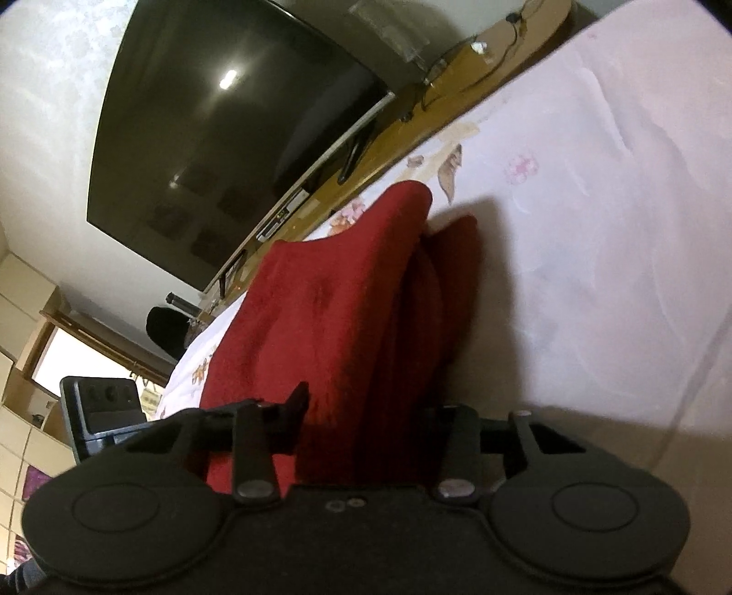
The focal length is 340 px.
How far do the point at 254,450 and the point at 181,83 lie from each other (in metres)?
0.963

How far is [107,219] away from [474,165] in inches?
57.45

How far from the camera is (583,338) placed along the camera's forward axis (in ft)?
0.389

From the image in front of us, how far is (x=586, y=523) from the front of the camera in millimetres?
40

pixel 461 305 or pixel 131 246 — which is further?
pixel 131 246

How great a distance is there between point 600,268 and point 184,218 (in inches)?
49.21

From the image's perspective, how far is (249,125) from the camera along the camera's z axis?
78.0 cm

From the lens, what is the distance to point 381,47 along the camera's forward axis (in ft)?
2.191

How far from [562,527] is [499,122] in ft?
0.960

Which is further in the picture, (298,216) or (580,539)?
(298,216)

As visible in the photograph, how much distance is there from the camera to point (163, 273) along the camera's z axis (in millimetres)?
1893

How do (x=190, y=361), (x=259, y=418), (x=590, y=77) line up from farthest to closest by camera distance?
(x=190, y=361) > (x=590, y=77) > (x=259, y=418)

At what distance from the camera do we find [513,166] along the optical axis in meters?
0.202

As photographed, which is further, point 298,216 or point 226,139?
point 298,216

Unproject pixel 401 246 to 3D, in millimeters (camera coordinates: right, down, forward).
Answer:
(20, -29, 150)

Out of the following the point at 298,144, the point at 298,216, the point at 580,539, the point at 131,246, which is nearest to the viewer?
the point at 580,539

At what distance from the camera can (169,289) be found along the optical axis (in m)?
2.029

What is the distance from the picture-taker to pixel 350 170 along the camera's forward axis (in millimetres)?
785

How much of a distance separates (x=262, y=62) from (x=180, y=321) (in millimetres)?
2039

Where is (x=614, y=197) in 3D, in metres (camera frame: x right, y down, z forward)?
(0.131, -0.058, 0.130)

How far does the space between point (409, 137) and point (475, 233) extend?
0.514 metres

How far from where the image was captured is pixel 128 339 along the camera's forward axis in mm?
2801

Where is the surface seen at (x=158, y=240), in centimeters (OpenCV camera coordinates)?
(-80.5, -28.9, 120.8)
